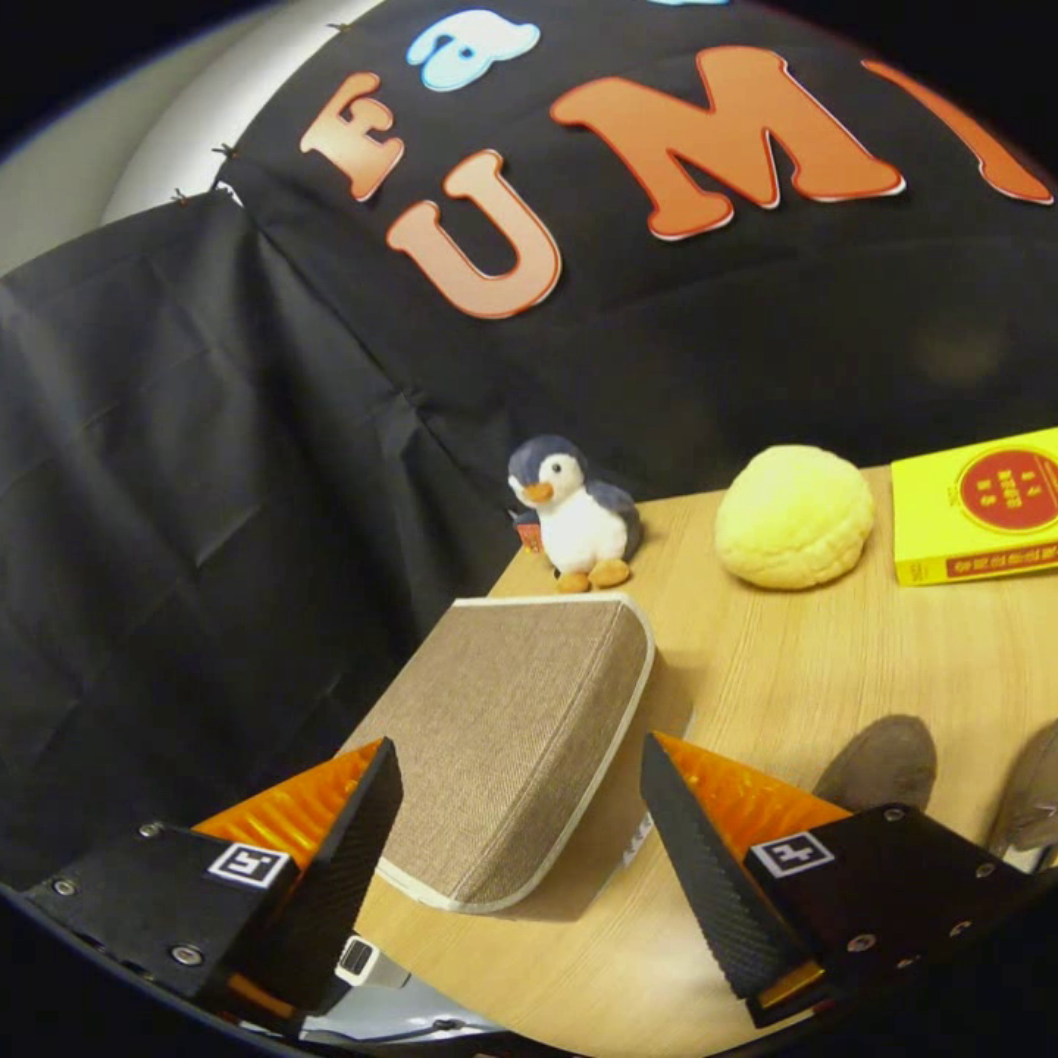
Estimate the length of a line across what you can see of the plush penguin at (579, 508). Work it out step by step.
Real span: about 12.9 cm
Endpoints: (539, 528), (622, 489)
Span in the image = sqrt((622 - 539)^2 + (528 - 489)^2) = 92 px
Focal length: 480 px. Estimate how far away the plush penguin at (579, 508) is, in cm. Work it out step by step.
Depth = focal length * real span / span in the image = 480 * 12.9 / 92 = 67.3 cm
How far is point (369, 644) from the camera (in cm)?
101.7
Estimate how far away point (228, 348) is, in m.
0.86
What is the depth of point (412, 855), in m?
0.24
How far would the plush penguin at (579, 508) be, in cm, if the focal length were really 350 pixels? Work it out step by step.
Depth = focal length * real span / span in the image = 350 * 12.9 / 92 = 49.1 cm
